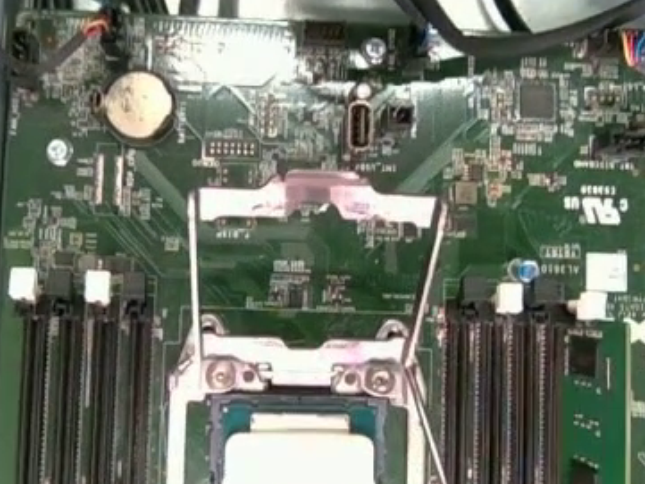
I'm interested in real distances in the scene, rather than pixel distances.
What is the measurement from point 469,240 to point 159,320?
0.097 meters

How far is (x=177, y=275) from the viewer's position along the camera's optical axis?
210 millimetres

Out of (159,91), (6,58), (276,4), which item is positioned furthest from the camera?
(276,4)

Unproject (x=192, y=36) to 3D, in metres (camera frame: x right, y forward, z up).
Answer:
(-0.040, 0.216, 0.063)

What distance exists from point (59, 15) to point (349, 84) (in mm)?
91

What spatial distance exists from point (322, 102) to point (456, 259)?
63 millimetres

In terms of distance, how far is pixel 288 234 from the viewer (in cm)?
21.4

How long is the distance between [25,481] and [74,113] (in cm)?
10.8

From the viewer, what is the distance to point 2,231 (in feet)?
0.675

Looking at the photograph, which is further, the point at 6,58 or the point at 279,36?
the point at 279,36

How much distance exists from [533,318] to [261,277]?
0.080 metres

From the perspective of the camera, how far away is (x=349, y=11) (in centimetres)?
23.5

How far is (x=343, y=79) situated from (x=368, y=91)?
0.58 inches

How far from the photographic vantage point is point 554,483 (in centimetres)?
21.1

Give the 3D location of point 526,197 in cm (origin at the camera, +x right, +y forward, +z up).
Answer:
(6.3, 22.3, 1.4)

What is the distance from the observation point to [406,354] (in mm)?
211

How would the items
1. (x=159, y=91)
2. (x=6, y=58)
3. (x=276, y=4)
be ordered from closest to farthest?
(x=6, y=58) < (x=159, y=91) < (x=276, y=4)

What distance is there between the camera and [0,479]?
0.200 m

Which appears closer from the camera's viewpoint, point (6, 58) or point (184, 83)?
point (6, 58)

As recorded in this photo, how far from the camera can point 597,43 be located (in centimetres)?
22.9

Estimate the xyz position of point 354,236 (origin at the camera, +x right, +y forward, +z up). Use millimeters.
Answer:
(10, 216, 2)

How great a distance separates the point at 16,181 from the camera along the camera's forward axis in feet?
0.680

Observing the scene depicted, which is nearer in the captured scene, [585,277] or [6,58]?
[6,58]
